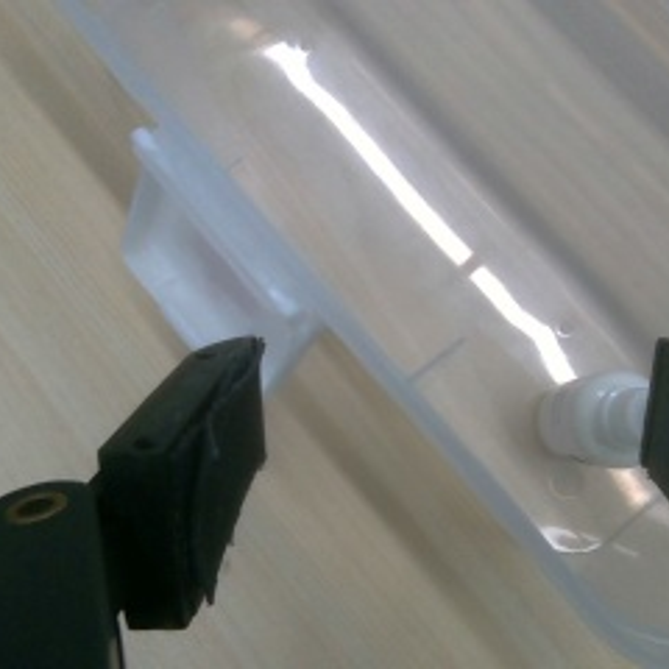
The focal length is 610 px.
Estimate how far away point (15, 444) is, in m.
0.235
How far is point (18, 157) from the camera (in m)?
0.253
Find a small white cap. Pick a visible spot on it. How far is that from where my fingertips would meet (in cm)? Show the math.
Where the fingertips would meet: pixel (445, 369), depth: about 11.2 cm
Small white cap: pixel (586, 416), depth: about 18.8 cm
Forward = object depth - fingertip depth = 18.8 - 11.2 = 7.6 cm
Right of the fingertips: about 5.0 cm
Down from the fingertips: about 1.9 cm
Straight-line distance = sqrt(forward^2 + right^2 + down^2) = sqrt(7.6^2 + 5.0^2 + 1.9^2) = 9.3 cm
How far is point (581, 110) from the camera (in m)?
0.261
